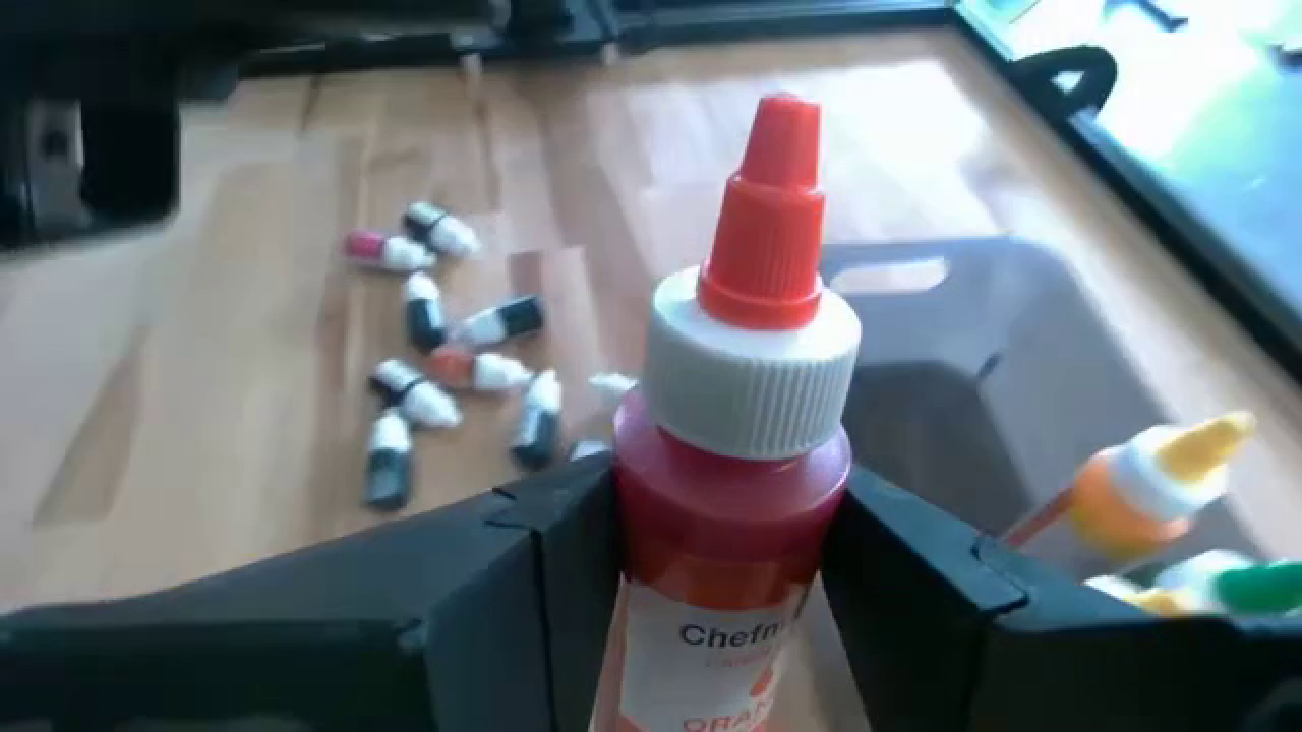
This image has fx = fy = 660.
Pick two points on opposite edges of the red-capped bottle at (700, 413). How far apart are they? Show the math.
Real size ~ 3.1 cm
Opposite edges: (620, 408), (839, 423)
Size in the image = sqrt((839 - 620)**2 + (423 - 408)**2) = 220 px
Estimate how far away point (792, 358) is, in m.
0.073
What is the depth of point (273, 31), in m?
0.123
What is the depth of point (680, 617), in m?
0.092
